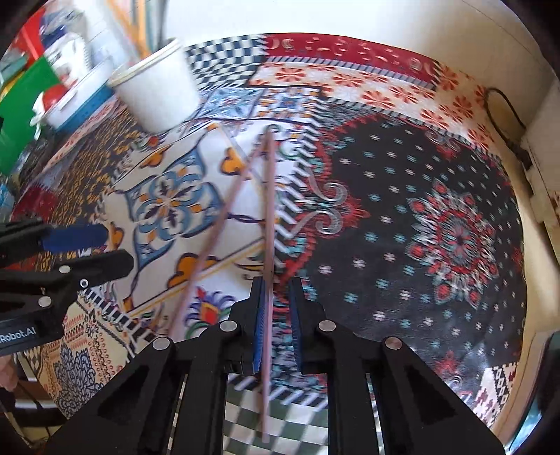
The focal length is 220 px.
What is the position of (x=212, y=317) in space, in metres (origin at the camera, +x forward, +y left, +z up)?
(0.126, 0.039, -0.055)

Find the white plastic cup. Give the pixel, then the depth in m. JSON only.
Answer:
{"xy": [158, 95], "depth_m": 0.161}

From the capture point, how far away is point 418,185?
5.65 inches

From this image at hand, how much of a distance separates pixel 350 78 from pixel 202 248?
257 mm

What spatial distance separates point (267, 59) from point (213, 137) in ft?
0.583

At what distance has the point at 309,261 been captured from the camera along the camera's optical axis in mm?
133

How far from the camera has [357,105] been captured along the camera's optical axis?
0.609 feet

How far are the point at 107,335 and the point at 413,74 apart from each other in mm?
451

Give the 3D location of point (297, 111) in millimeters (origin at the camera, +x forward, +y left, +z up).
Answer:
(190, -24, 118)

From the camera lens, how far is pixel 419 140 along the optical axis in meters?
0.161

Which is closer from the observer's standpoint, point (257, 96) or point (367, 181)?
point (367, 181)

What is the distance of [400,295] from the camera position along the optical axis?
0.382 ft

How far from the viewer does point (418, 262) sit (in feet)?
0.400

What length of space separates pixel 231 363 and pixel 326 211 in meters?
0.112

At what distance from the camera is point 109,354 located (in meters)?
0.119

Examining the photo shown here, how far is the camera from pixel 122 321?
0.426 feet

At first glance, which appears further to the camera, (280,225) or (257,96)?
(257,96)

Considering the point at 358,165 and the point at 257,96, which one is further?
the point at 257,96
